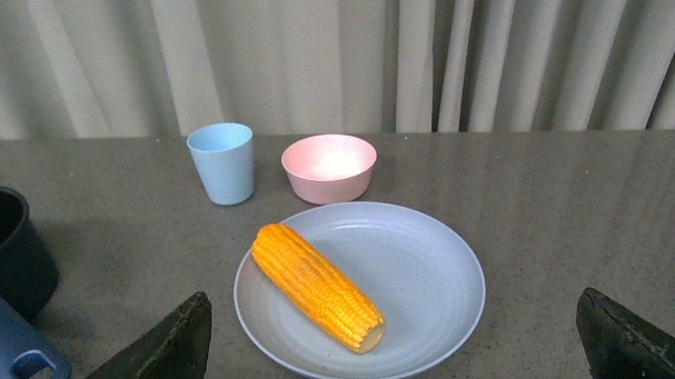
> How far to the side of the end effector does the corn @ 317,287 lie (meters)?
Just about 0.041 m left.
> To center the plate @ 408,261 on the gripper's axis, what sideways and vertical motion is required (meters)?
The gripper should go 0.045 m right and 0.211 m down.
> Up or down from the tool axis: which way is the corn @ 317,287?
To aim directly at the corn @ 317,287, the end effector must shift, in its own frame, down.
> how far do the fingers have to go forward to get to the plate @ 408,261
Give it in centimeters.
28.9 cm forward.
